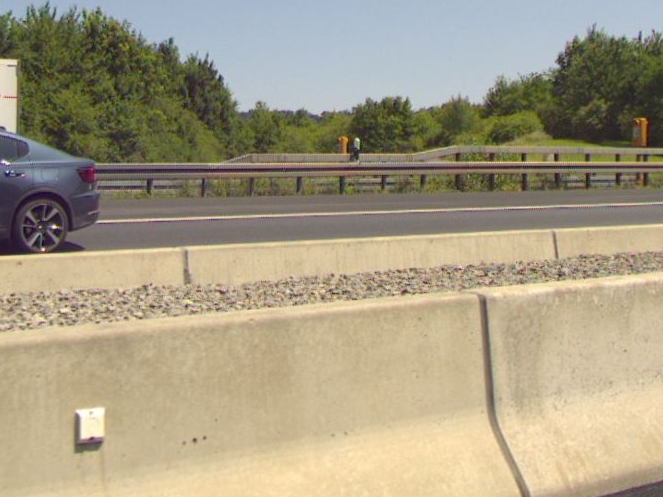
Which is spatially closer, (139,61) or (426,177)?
(426,177)

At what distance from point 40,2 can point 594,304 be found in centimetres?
6646

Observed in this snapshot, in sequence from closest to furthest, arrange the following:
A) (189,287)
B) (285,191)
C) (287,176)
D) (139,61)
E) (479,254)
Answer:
(189,287), (479,254), (285,191), (287,176), (139,61)

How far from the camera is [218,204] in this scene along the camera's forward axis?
18.0 meters

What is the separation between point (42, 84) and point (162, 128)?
43844mm

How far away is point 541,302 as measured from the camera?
454 centimetres

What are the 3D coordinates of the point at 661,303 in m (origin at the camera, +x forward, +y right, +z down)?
(5.06, 1.52, 0.23)

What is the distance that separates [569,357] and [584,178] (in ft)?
85.5

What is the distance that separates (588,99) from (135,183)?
7452 cm

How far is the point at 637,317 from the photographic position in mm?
4945

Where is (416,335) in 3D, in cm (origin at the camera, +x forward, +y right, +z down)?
(403, 31, 32)

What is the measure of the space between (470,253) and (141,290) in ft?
10.4

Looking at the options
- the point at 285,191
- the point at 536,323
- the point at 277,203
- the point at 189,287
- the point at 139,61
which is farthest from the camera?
the point at 139,61

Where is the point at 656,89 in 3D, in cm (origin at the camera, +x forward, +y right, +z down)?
(7364, 2249, -1097)

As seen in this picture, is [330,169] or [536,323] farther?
[330,169]

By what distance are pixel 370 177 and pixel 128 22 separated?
48516mm

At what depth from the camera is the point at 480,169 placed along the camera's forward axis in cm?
2793

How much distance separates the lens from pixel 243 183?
22607 millimetres

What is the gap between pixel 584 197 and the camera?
73.7ft

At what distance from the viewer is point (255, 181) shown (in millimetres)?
25086

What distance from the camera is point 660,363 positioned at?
5087mm

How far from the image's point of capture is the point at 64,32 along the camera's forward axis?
63787 mm

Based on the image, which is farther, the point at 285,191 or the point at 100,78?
the point at 100,78
